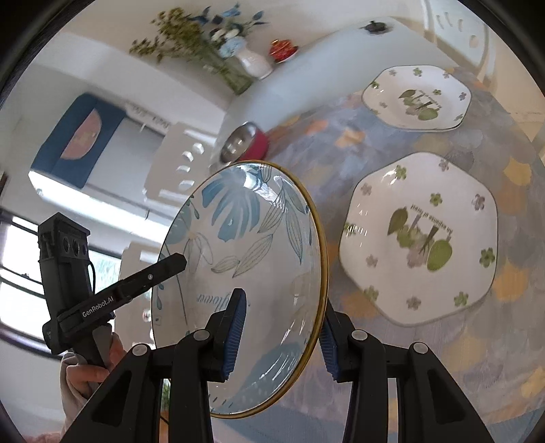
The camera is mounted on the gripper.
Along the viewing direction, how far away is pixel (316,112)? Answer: Its depth is about 37.4 centimetres.
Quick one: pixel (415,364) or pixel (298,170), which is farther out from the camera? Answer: I'd go with pixel (298,170).
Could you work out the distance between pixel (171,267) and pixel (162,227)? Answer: Roughly 101.4 centimetres.
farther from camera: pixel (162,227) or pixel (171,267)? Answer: Pixel (162,227), by depth.
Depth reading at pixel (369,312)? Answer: Looks like 21.6 centimetres.
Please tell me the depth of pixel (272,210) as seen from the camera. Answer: I'd say 16.1 centimetres.
